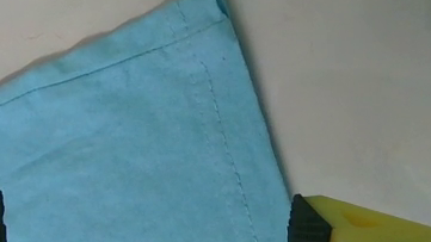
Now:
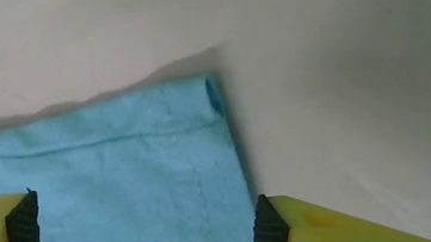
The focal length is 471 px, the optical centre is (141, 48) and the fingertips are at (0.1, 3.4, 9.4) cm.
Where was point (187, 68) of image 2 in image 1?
out of view
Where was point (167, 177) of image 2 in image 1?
[183, 80]
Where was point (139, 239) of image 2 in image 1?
[159, 142]
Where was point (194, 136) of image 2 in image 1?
[204, 34]
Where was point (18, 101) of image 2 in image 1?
[56, 40]
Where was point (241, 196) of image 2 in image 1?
[244, 84]
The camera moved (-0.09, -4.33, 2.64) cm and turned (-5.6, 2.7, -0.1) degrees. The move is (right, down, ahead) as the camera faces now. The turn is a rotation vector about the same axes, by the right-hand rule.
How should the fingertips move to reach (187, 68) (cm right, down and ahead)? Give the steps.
Match in image 1: out of view, so can't triangulate
Estimated depth ≈ 13.1 cm
Right of the camera = (x - centre x) × depth / focal length = (187 - 141) × 13.1 / 471 = 1.3 cm
Down from the camera = (y - centre y) × depth / focal length = (68 - 48) × 13.1 / 471 = 0.6 cm
From the fingertips = (right, down, depth) - fingertips = (1.3, 0.6, 13.1) - (0.1, 3.4, 9.4) = (1.2, -2.8, 3.7) cm
Would closing now pinch that exact spot? no
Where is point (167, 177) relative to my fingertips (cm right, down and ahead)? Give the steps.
Match in image 1: (183, 80)
Lens distortion: small
Without the rotation = (183, 80) rotated by (5.6, -2.7, 0.1) degrees = (161, 34)
Parallax in y = 34 - 177 = -143 px
Pixels from centre = 34 - 48 = -14 px
Depth = (focal length × move down - pixels from centre × move ahead) / parallax = (471 × (-4.33) - (-14) × 2.64) / (-143) = (-2039.43 - (-36.96)) / (-143) = -2002.47 / (-143) = 14.0 cm
Right of the camera = (x - centre x) × depth / focal length = (167 - 141) × 14.0 / 471 = 0.8 cm
Down from the camera = (y - centre y) × depth / focal length = (177 - 48) × 14.0 / 471 = 3.8 cm
From the fingertips = (right, down, depth) - fingertips = (0.8, 3.8, 14.0) - (0.1, 3.4, 9.4) = (0.7, 0.4, 4.6) cm
Would closing now pinch that exact spot? no
